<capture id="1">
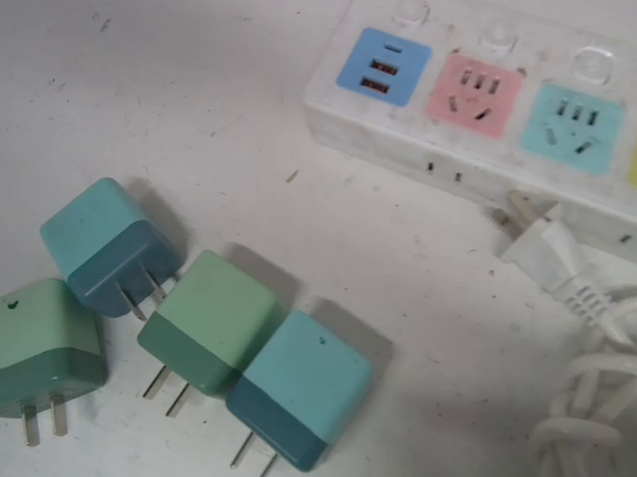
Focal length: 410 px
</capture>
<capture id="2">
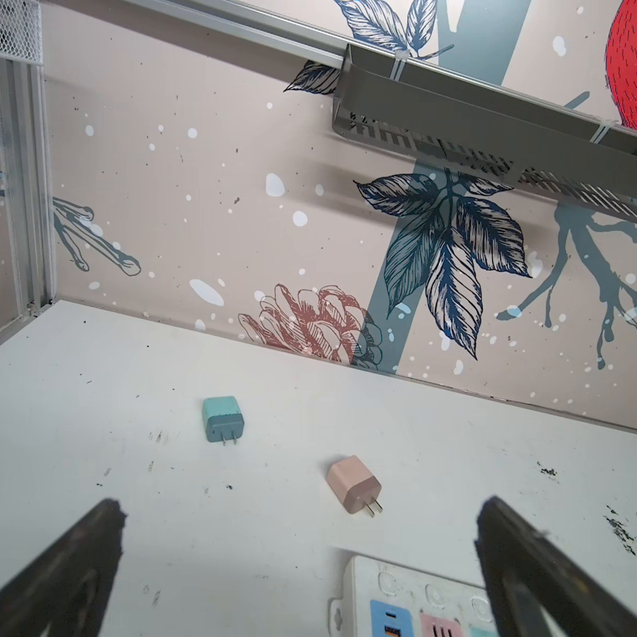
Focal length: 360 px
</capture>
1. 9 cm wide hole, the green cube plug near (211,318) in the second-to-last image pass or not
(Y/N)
Y
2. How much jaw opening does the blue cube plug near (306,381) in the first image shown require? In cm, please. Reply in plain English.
Looks like 4.2 cm.
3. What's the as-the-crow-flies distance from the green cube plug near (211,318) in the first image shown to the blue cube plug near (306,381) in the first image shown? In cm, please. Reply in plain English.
I'd say 4.6 cm.
